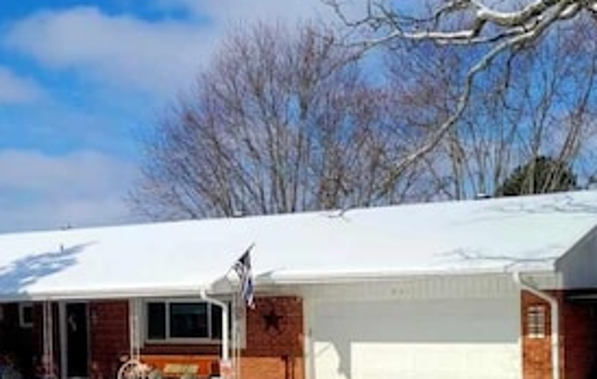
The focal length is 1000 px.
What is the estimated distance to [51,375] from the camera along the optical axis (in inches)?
905

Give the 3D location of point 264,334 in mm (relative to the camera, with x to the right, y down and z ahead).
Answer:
(-702, 3003, 20578)

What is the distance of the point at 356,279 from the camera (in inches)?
736

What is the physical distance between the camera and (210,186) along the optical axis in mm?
37991

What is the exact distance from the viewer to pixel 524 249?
694 inches

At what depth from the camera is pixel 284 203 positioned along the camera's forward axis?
3667cm

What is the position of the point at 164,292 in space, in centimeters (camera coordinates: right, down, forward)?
(-277, 214, 2046)

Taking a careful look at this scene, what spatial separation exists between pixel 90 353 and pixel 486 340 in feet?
31.9

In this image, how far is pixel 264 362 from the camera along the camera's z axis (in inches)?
806

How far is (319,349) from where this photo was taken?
2012 centimetres

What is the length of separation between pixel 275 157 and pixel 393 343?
17.9m

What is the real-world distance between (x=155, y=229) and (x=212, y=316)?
4.95 metres

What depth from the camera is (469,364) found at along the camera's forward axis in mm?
18660

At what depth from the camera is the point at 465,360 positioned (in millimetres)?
18692

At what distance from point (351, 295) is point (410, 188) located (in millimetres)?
16166

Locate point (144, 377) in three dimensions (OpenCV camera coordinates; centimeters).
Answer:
(-337, 413, 2156)
